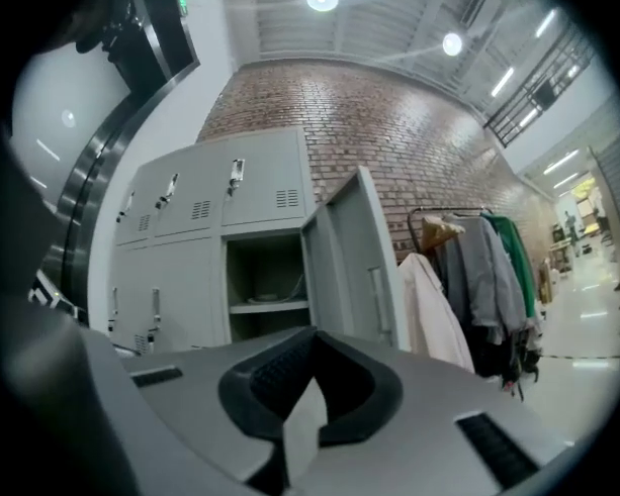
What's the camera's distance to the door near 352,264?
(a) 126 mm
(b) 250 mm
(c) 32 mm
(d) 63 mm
b
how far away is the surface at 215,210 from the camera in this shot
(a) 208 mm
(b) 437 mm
b
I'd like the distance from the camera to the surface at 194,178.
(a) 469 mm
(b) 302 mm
a
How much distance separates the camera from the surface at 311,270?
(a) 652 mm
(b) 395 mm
b
